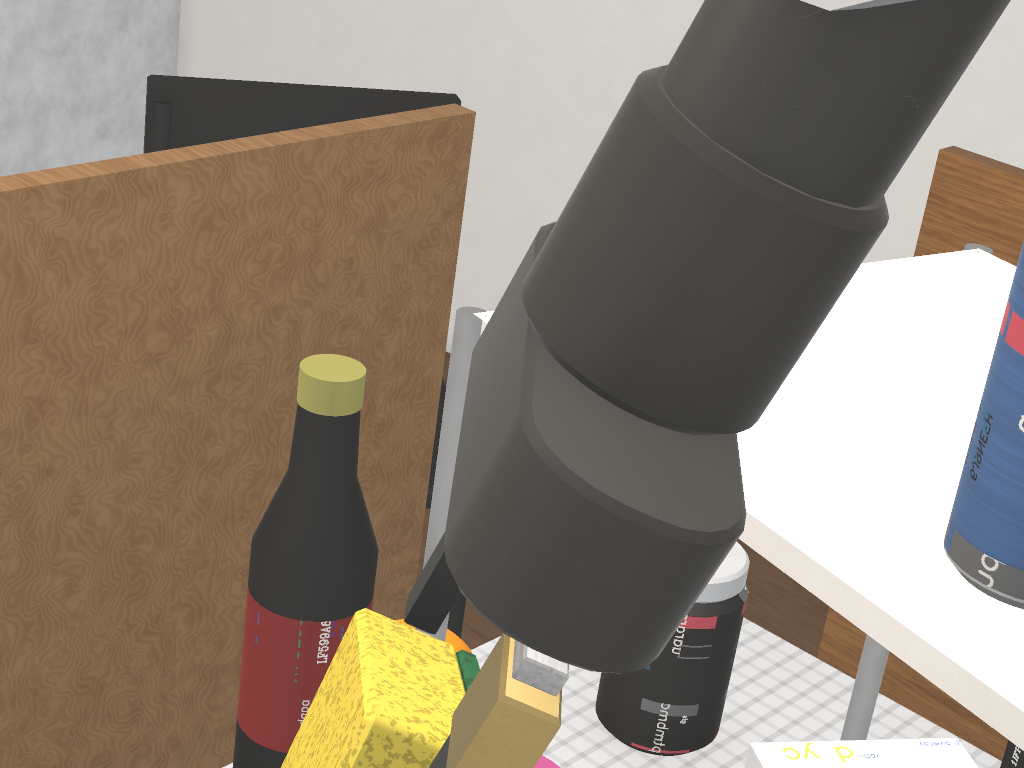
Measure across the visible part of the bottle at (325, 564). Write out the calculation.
Real size ≈ 5.8 cm
Opposite edges: (250, 557), (375, 569)
Size in pixels = √((375 - 250)² + (569 - 557)²) = 126 px
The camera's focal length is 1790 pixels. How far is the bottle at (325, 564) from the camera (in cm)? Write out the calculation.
Depth = focal length · real size / size in pixels = 1790 · 5.8 / 126 = 82.4 cm
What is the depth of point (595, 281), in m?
0.358
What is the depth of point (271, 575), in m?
0.825
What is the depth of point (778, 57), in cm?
33.3
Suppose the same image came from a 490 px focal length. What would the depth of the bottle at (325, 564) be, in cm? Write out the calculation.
Depth = focal length · real size / size in pixels = 490 · 5.8 / 126 = 22.6 cm
